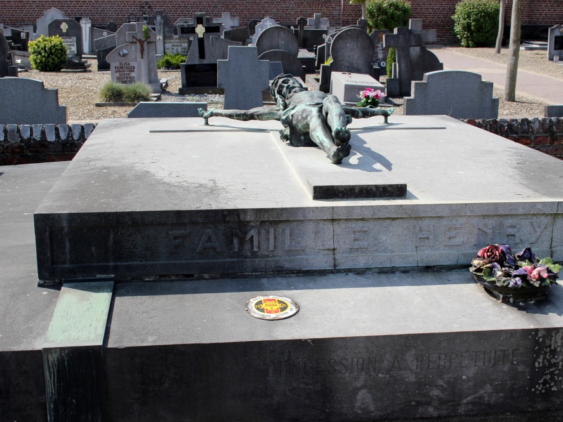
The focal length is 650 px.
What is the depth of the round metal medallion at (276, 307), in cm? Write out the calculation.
Edges: (246, 307), (299, 307)
Physical size ≈ 26.4 cm
Apparent size = 299 - 246 = 53 px
Depth = focal length · physical size / apparent size = 650 · 26.4 / 53 = 323.8 cm
